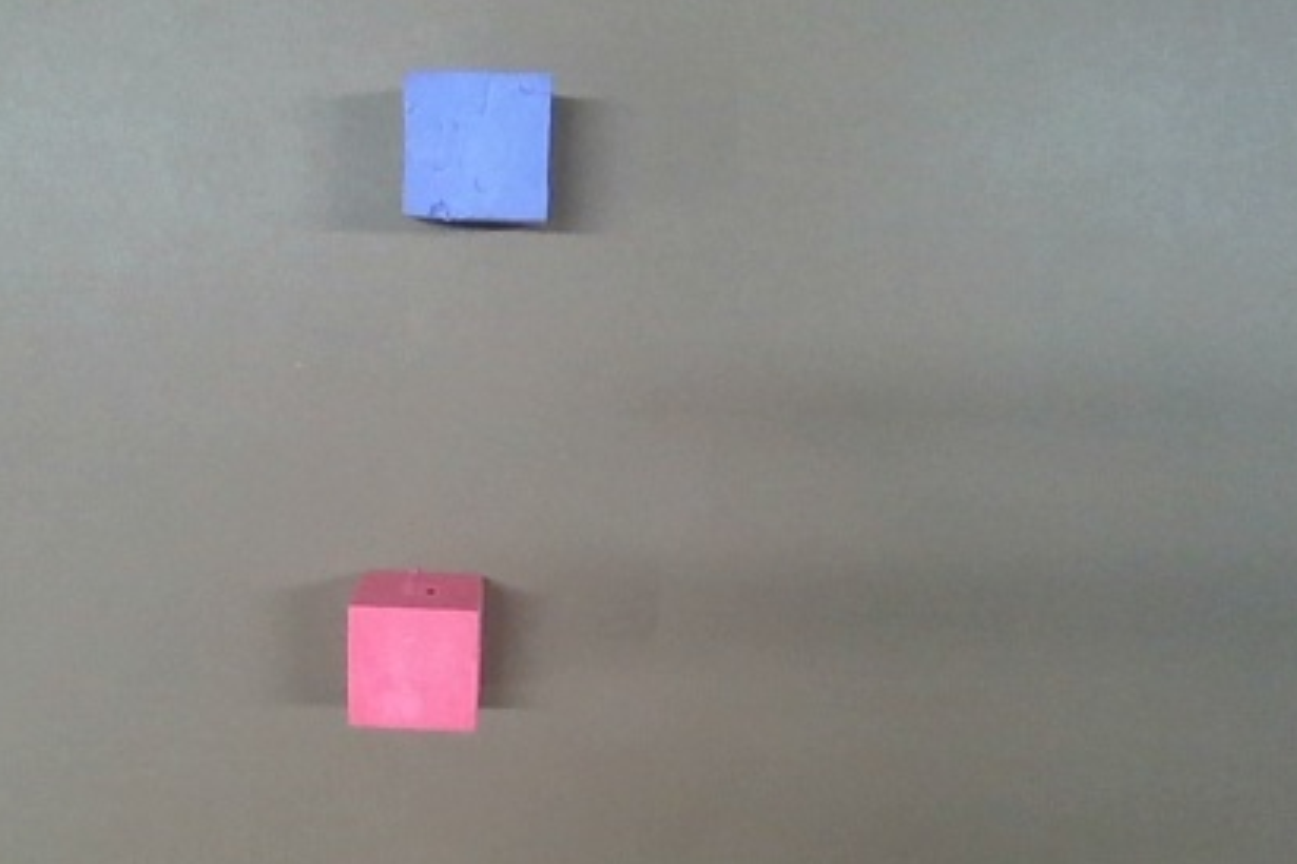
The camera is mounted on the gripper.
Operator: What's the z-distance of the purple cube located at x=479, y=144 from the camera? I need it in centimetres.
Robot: ~51.1 cm.
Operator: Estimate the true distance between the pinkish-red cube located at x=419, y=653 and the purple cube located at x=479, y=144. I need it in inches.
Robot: ~8.9 in.
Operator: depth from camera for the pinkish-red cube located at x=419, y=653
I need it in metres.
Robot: ~0.562 m.
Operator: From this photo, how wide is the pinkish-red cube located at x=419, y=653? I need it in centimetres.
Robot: ~6.4 cm.
